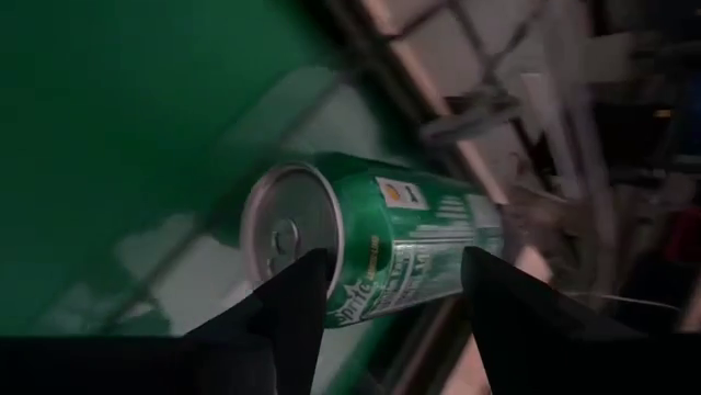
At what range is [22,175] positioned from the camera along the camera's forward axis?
4.88 inches

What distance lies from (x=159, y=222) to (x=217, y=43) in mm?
80

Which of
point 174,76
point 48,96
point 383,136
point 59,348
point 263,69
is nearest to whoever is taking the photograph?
point 59,348

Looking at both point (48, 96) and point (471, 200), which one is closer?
point (48, 96)

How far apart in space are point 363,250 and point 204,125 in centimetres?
9.3

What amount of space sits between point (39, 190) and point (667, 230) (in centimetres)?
349.2

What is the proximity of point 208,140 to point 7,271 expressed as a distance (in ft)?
0.277

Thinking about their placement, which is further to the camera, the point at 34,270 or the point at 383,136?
the point at 383,136

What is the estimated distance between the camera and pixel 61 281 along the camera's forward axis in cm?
13.6

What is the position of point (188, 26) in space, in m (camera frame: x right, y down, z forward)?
(-0.068, -0.071, 0.146)

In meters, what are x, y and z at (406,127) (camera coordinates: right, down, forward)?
(0.033, -0.045, 0.223)

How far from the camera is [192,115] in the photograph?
0.500 ft

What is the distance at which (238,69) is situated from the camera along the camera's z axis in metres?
0.160

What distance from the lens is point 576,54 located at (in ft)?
6.599

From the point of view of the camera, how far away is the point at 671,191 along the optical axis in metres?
2.701

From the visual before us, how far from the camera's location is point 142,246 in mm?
150

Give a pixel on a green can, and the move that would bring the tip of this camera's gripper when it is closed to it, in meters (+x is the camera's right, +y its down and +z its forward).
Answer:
(382, 247), offset (-0.001, -0.003, 0.010)

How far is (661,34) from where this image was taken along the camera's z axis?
2117mm
